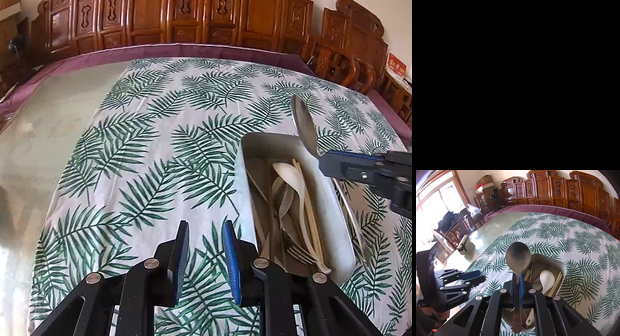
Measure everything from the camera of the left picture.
[request] What's the depth to the white spoon at (292, 178)?
[reply] 24.0 cm.
[request] Guess how far the spot at pixel (88, 282) is from the lens.
[reply] 6.0 cm.
[request] In terms of depth, which comes first from the camera: the grey tray at (337, 216) or the metal spoon at (303, 124)?
[reply] The metal spoon.
[request] The spot at pixel (333, 169) is how far from the camera?
[reply] 12.4 cm.
[request] I want to know how far the spot at pixel (254, 256) is from the camera.
[reply] 8.7 cm.
[request] Give me the range from the camera to the spot at pixel (218, 280).
[reply] 18.9 cm.
[request] From this vantage point, how far off is the spot at pixel (249, 161)?
[reply] 29.0 cm.
